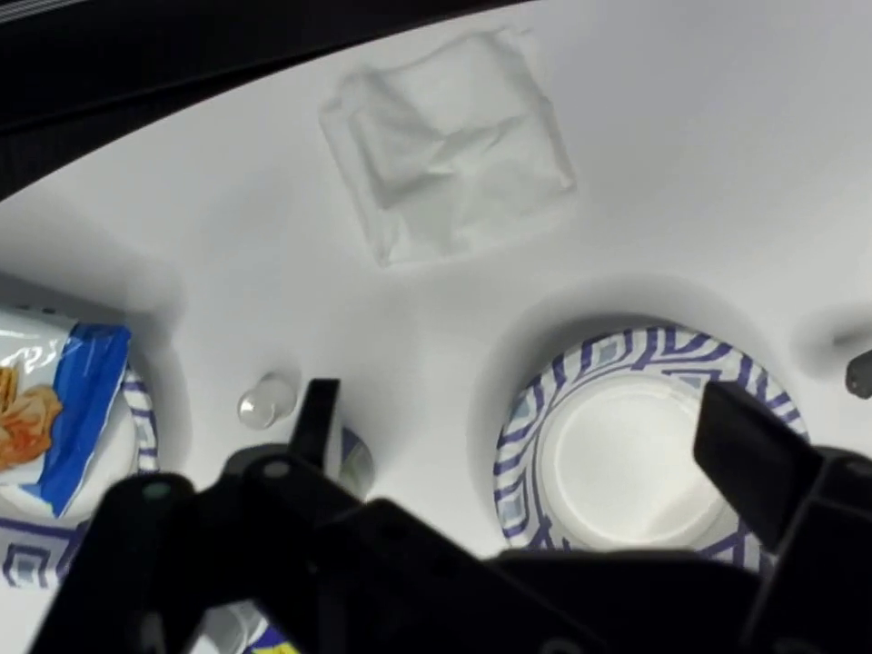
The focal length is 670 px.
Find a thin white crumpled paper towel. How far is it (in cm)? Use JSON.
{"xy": [447, 154], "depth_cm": 35.5}
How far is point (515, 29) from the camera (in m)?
0.34
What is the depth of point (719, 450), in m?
0.15
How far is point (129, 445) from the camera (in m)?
0.38
